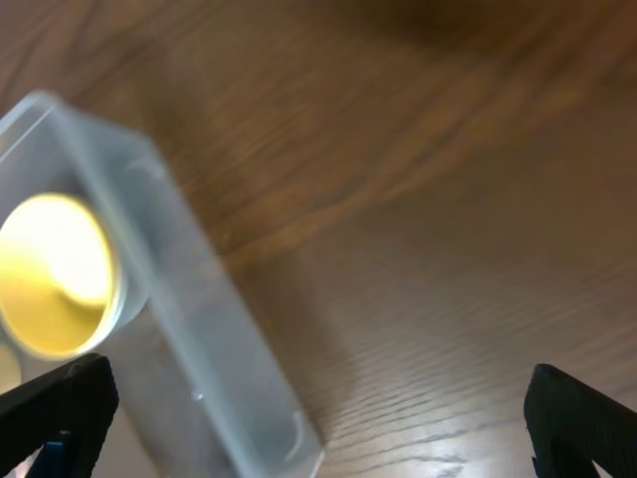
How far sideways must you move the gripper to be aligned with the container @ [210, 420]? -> Close to 8.6 centimetres left.
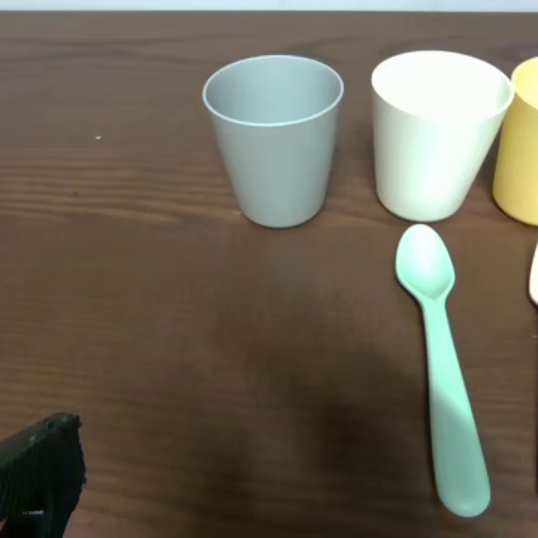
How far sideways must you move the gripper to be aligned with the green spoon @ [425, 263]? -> Close to 6.9 centimetres right.
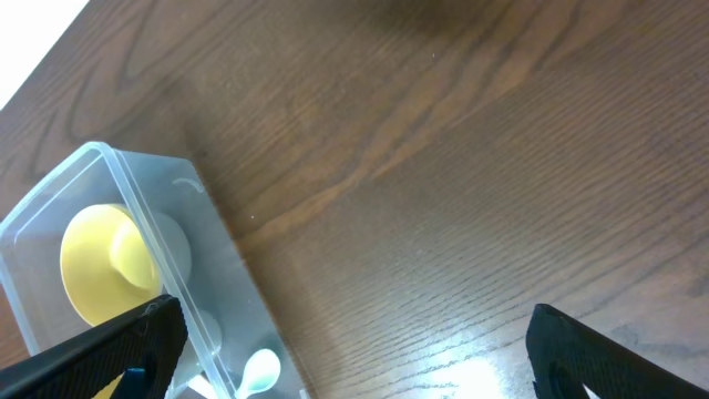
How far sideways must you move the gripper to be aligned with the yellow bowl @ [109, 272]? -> Close to 24.1 centimetres left.
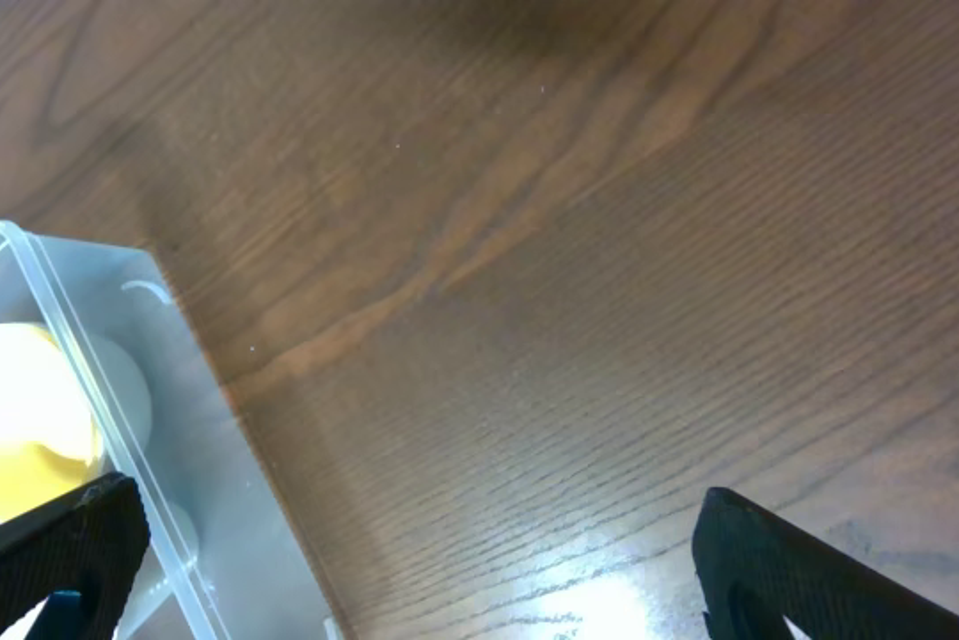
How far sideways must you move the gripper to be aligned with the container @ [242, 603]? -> Close to 10.8 centimetres left.
